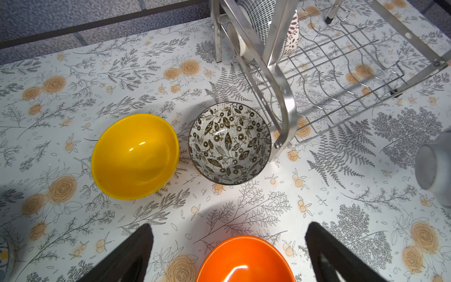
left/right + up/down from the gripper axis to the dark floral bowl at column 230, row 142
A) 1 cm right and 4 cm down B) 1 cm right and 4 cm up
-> A) 1 cm right and 4 cm down
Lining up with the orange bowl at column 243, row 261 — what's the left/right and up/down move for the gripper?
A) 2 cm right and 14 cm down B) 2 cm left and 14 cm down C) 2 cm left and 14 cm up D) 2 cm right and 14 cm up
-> A) 2 cm right and 14 cm down
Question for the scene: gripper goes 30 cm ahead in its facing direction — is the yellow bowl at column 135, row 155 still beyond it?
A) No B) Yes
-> A) No
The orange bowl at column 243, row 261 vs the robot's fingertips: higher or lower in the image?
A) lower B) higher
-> A) lower
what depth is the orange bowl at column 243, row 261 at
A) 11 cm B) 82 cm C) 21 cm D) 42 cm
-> C) 21 cm
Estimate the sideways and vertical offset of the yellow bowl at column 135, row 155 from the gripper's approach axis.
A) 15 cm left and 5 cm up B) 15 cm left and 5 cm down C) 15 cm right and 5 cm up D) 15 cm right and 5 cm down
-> B) 15 cm left and 5 cm down
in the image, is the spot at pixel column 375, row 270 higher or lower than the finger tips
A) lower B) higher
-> A) lower
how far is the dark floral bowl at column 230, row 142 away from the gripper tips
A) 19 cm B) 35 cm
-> A) 19 cm
